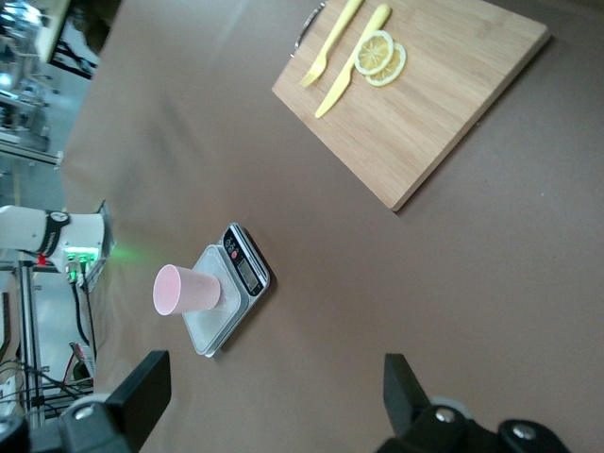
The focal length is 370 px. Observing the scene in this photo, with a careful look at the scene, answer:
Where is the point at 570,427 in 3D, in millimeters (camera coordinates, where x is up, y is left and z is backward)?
(-171, -227, -310)

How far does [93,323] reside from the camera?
1011 mm

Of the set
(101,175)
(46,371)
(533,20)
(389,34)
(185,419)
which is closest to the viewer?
(533,20)

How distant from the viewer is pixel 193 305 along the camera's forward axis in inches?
21.83

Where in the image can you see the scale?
(226, 303)

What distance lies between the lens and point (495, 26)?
390mm

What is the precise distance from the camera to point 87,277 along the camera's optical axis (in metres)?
1.07

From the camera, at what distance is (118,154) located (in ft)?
3.58

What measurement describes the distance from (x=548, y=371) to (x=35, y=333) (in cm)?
188.6

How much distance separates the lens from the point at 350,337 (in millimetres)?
467

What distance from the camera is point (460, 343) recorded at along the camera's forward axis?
379 mm

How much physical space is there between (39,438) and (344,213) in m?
0.43

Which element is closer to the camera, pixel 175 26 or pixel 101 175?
pixel 175 26

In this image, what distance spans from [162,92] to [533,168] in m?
0.90

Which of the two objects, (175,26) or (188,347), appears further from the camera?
(175,26)

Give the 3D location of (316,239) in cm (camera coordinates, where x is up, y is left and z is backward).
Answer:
(-1.6, -1.8, -53.0)

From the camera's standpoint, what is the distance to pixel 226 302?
58.7cm

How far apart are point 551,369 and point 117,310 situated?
36.53 inches
